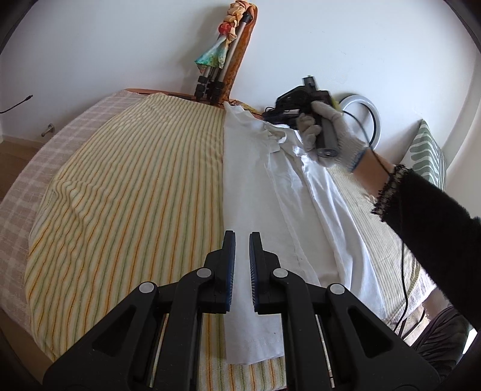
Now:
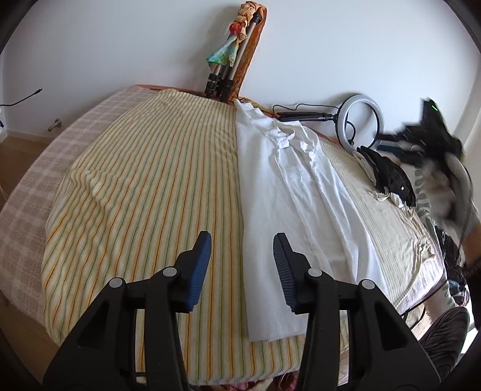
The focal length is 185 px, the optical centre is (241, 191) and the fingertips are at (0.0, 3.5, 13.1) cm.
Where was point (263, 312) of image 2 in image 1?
[242, 333]
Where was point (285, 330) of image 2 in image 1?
[266, 352]
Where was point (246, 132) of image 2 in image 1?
[234, 137]
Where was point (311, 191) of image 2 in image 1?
[302, 198]
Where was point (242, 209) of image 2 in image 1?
[223, 219]
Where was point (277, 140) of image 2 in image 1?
[267, 144]
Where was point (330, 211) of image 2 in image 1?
[322, 221]
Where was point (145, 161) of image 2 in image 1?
[126, 170]
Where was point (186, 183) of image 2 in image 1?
[166, 193]
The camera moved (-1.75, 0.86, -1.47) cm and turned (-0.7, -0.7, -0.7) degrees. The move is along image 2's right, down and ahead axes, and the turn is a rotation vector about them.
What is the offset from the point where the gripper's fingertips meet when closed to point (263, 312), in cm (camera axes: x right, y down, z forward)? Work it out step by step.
In image 1: (242, 333)
Lens distortion: too large to triangulate
Depth by eye ≈ 13.1 cm
Right of the camera ≈ 1.8 cm
Down from the camera ≈ 10.2 cm
From the fingertips = (right, down, depth) - fingertips = (1.8, 10.2, 13.1) - (0.0, 3.5, 13.1) = (1.8, 6.7, 0.0) cm
Between the fingers? no
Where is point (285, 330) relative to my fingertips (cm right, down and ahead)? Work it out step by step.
In image 1: (266, 352)
Lens distortion: too large to triangulate
Depth by eye ≈ 12.2 cm
Right of the camera ≈ 3.7 cm
Down from the camera ≈ 12.0 cm
From the fingertips = (right, down, depth) - fingertips = (3.7, 12.0, 12.2) - (0.0, 3.5, 13.1) = (3.7, 8.5, -0.9) cm
Between the fingers? no
